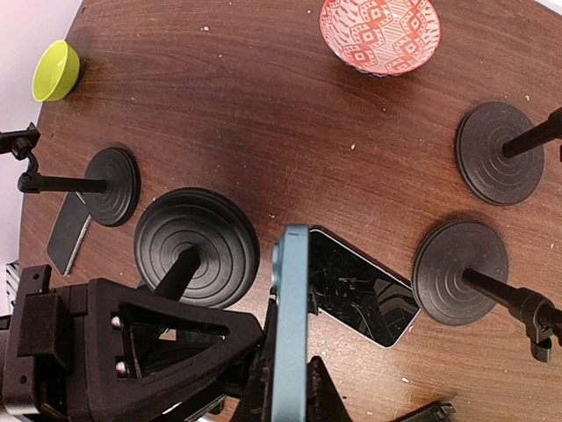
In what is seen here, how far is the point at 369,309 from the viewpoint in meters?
0.292

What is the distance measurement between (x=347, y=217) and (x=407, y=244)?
69 millimetres

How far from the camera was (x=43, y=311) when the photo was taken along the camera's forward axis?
0.261ft

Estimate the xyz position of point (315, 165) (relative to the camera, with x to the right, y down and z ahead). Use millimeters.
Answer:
(32, -45, 311)

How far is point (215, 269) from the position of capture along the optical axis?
22.9 centimetres

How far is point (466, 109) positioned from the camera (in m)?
0.270

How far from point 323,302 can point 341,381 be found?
10.8 cm

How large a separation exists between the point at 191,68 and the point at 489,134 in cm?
35.9

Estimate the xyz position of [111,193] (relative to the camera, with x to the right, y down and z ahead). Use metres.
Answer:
(-0.236, -0.020, 0.357)

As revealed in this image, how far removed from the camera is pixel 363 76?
296 mm

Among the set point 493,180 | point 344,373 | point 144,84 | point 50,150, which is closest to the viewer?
point 493,180

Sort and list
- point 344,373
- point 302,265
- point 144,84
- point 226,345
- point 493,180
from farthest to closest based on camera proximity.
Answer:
point 144,84
point 344,373
point 493,180
point 226,345
point 302,265

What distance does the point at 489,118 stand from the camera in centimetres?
24.9

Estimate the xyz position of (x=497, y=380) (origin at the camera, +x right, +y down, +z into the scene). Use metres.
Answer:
(0.262, 0.212, 0.260)

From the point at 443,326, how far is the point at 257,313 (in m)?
0.212

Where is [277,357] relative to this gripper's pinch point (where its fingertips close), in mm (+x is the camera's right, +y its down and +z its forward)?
(-4, -18, -24)

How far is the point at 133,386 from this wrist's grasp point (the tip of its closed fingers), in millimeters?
55

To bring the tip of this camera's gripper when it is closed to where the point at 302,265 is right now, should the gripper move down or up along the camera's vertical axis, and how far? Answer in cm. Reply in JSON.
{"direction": "up", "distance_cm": 3.8}

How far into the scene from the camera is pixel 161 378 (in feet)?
0.289

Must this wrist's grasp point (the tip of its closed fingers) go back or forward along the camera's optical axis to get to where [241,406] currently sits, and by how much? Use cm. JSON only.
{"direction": "back", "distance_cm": 2.9}

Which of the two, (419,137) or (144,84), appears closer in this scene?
(419,137)

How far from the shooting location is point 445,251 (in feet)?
0.857

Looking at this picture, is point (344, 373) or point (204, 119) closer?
point (344, 373)

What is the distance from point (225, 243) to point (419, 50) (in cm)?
26.6

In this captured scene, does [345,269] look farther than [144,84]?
No

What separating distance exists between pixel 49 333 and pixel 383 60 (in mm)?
343

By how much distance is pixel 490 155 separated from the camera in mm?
249
